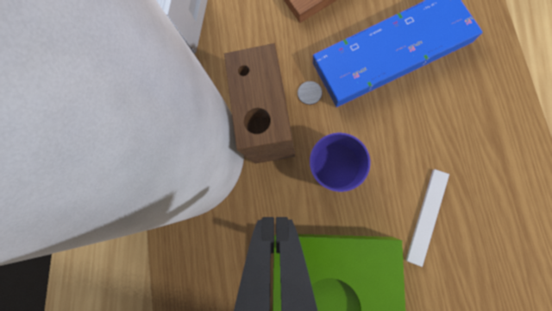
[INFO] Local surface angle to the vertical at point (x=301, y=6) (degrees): 89
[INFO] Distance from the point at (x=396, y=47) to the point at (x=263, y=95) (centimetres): 13.5
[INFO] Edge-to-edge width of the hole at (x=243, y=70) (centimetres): 0.8
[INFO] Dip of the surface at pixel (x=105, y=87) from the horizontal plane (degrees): 89
